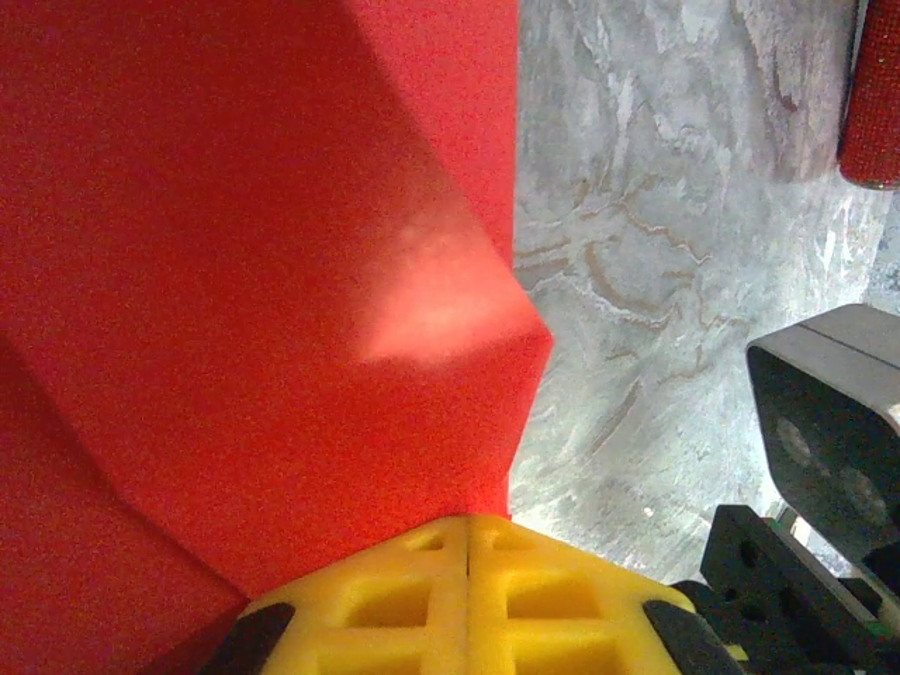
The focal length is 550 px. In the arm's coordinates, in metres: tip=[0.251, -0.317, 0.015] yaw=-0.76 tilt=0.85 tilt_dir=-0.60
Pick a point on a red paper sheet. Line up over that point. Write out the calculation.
Red paper sheet: pixel (252, 252)
Spot straight below the gripper: (457, 541)
Gap right in the image ≈ -0.033 m
Gap up in the image ≈ 0.055 m
Image right, in the arm's axes = (cos(yaw), sin(yaw)) = (cos(-0.76), sin(-0.76)) = (0.725, -0.689)
Image up, in the arm's axes = (-sin(yaw), cos(yaw)) = (0.689, 0.725)
Move = gap right · image right + gap up · image up = -0.033 · (0.725, -0.689) + 0.055 · (0.689, 0.725) = (0.014, 0.063) m
Target = tip + move = (0.251, -0.317) + (0.014, 0.063) = (0.265, -0.254) m
Distance to move = √(0.014² + 0.063²) = 0.065 m
Lined up before moving (within 0.02 m)? 0.065 ≥ 0.02, so no
